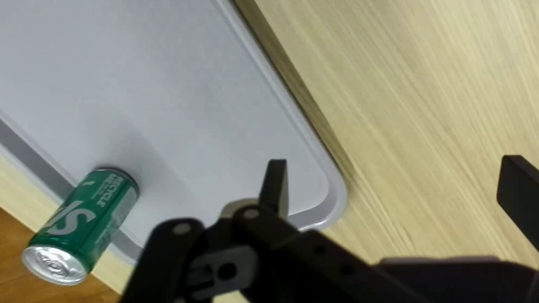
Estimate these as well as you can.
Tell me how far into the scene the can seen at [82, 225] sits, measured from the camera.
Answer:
About 352 millimetres from the camera.
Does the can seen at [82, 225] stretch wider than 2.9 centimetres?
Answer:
Yes.
